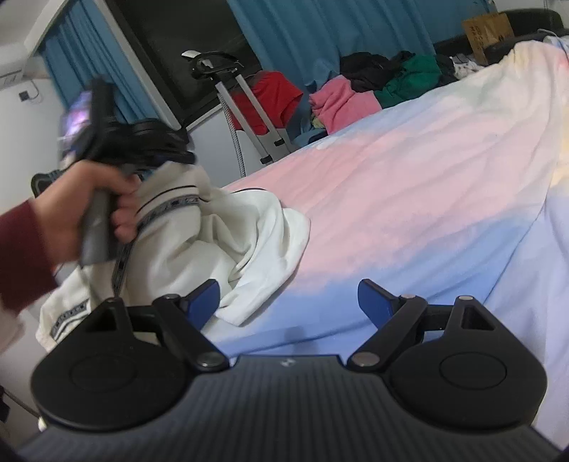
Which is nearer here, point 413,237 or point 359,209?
point 413,237

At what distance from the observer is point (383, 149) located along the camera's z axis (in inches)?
15.57

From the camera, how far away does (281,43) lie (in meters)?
1.29

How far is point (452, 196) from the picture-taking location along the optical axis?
0.25 m

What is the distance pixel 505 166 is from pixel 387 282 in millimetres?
198

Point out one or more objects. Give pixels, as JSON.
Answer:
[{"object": "cardboard box", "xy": [487, 28]}, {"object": "white garment", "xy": [227, 245]}]

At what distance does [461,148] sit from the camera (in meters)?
0.29

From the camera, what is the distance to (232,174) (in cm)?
187.1

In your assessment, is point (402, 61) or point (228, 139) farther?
point (228, 139)

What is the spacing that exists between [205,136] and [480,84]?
1.72 metres

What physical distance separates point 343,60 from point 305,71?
0.758ft

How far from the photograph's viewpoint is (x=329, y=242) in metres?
0.31

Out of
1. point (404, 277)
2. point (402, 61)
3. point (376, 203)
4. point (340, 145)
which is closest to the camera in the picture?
point (404, 277)

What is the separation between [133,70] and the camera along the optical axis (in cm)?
139.8

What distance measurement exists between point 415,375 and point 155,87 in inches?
84.67

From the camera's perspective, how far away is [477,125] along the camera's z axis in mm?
302

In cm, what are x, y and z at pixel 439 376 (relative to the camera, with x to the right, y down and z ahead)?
(3.4, 3.5, 4.6)

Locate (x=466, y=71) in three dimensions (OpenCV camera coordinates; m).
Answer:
(0.801, -0.699, 0.855)
